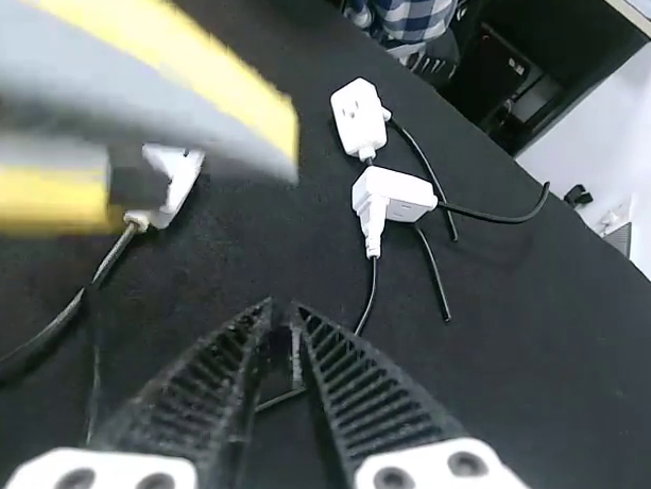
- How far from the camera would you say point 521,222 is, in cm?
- roughly 36.9 cm
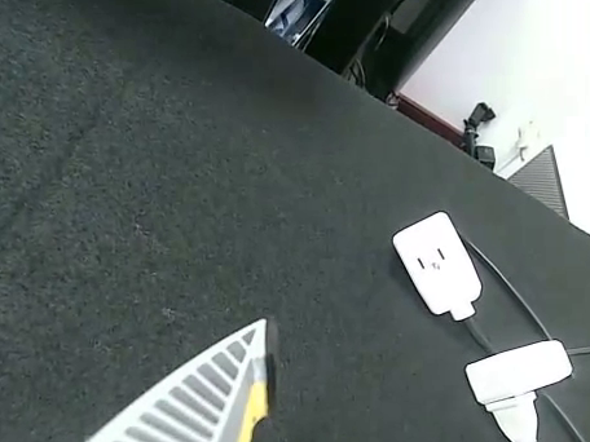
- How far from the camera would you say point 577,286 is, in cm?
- roughly 39.3 cm
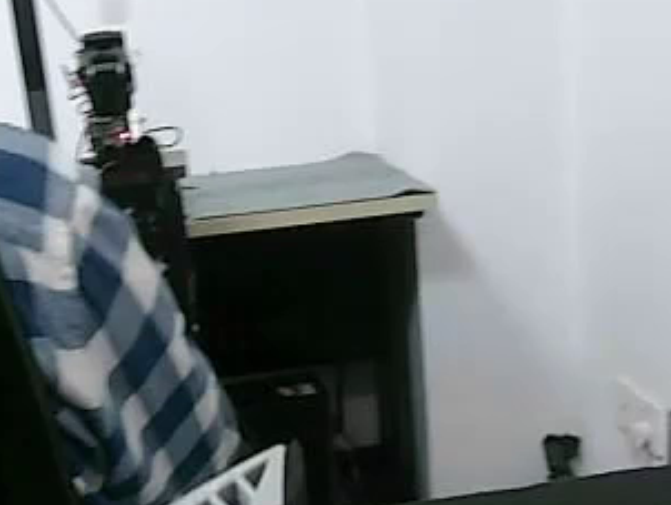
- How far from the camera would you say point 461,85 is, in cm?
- roughly 142.2 cm
